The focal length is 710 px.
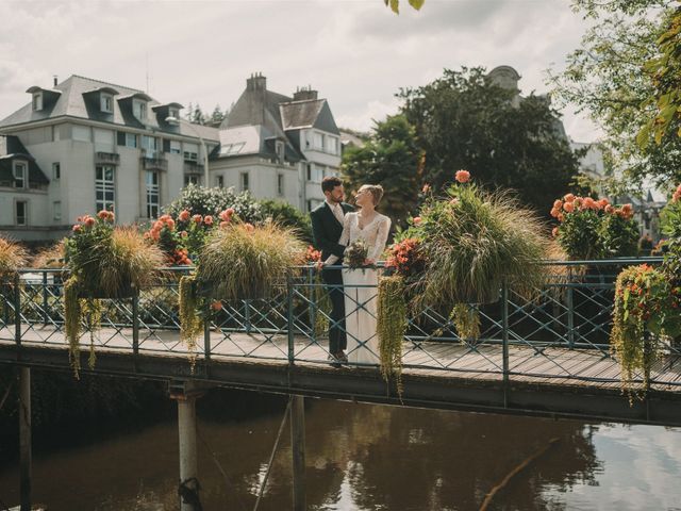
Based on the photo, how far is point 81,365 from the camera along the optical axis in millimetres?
10078

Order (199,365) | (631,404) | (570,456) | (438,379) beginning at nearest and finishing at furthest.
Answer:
(631,404) → (438,379) → (199,365) → (570,456)

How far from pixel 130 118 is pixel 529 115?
28238 mm

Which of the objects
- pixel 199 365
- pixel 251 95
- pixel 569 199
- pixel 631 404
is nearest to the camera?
pixel 631 404

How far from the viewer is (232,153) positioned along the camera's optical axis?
56.3 meters

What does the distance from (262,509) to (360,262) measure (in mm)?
6749

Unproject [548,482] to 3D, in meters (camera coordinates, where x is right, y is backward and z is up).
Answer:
(3.91, -13.30, -4.27)

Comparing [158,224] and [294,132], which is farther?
[294,132]

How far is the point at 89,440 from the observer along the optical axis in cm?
1664

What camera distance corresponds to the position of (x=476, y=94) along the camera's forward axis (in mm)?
37406

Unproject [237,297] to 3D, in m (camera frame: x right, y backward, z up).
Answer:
(-1.19, -8.18, -0.49)

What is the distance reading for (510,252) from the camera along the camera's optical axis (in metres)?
6.76

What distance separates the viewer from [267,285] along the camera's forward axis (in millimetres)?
8203

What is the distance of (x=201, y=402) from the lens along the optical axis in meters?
20.4

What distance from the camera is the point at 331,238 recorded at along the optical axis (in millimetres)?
8375

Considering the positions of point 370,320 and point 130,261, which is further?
point 130,261

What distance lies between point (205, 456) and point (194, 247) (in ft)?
19.1

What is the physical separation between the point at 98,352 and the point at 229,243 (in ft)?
9.79

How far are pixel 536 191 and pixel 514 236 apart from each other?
29894 millimetres

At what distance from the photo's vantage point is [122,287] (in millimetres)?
9461

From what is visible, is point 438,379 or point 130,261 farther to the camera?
point 130,261

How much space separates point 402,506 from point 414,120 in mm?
28129

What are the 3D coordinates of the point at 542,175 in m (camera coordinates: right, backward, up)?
(10.03, -35.22, 4.00)
